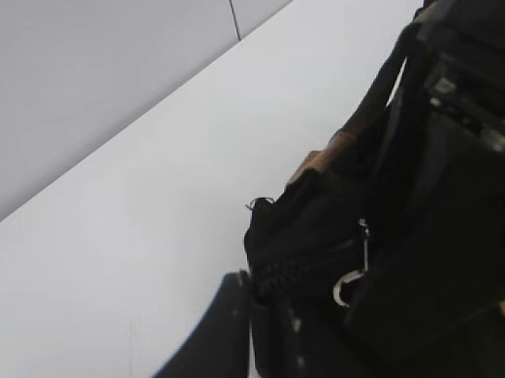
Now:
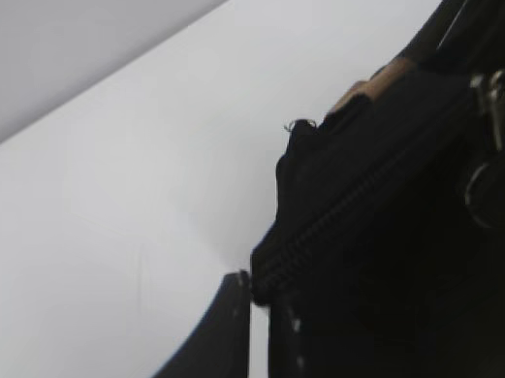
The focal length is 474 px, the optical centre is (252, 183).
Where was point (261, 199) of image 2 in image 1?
[241, 261]
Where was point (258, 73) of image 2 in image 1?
[231, 141]
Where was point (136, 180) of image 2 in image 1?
[121, 255]
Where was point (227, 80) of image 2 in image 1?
[202, 151]
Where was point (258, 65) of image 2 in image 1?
[230, 134]
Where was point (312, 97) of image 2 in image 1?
[282, 160]
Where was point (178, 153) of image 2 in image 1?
[160, 224]
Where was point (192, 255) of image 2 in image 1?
[178, 323]
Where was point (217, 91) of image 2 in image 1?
[194, 162]
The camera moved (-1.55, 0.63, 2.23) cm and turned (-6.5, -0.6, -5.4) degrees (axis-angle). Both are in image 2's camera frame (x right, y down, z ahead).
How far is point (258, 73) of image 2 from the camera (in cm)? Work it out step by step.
Same point in image 1: (231, 141)
Lens distortion: small
Without the rotation = (231, 141) rotated by (6.5, 0.6, 5.4) degrees = (242, 85)
Disparity in x = 242 - 258 = -16 px
Pixels from centre = 242 - 252 = -10 px
Depth = (focal length * move right - pixels from centre * move ahead) / disparity = (474 * (-1.55) - (-10) * 2.23) / (-16) = (-734.7 - (-22.3)) / (-16) = -712.4 / (-16) = 44.5 cm
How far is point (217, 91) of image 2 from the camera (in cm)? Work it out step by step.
Same point in image 1: (194, 162)
Lens distortion: small
Without the rotation = (194, 162) rotated by (6.5, 0.6, 5.4) degrees = (203, 103)
Disparity in x = 203 - 217 = -14 px
Pixels from centre = 203 - 252 = -49 px
Depth = (focal length * move right - pixels from centre * move ahead) / disparity = (474 * (-1.55) - (-49) * 2.23) / (-14) = (-734.7 - (-109.27)) / (-14) = -625.43 / (-14) = 44.7 cm
